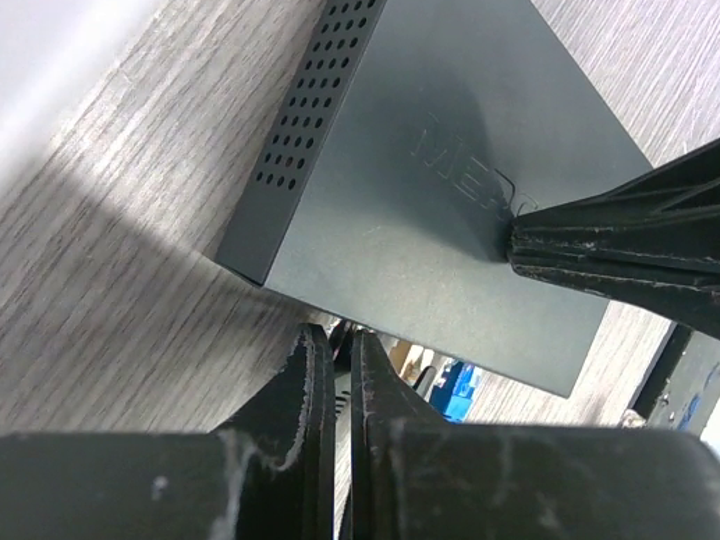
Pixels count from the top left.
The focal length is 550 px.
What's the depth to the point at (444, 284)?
154 millimetres
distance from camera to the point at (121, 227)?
120 millimetres
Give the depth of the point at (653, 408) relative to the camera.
360 millimetres
